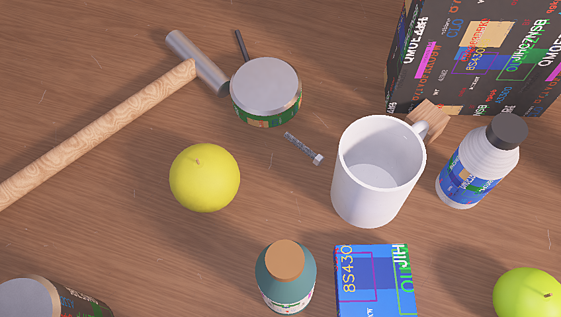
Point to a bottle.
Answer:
(481, 161)

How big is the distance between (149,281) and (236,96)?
0.727 ft

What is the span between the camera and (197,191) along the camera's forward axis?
431mm

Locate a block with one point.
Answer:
(432,117)

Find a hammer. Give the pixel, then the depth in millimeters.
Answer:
(120,117), 515 millimeters

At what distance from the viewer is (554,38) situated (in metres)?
0.407

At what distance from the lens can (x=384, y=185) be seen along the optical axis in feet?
1.597

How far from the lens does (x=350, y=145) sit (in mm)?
446

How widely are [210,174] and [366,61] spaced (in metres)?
0.267

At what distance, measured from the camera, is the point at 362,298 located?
1.347 ft

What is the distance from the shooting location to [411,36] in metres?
0.419

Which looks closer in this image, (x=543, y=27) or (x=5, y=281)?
(x=5, y=281)

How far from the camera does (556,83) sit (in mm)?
466

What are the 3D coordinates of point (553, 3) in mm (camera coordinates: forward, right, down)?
(371, 229, -130)

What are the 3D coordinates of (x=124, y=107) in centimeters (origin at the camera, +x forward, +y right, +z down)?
(51.8, -18.3, -6.0)

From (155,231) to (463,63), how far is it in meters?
0.364

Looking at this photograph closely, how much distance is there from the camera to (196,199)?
0.434 metres

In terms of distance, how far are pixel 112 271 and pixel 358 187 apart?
0.879 feet

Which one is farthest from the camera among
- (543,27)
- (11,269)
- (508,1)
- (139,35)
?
(139,35)

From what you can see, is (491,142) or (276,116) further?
(276,116)
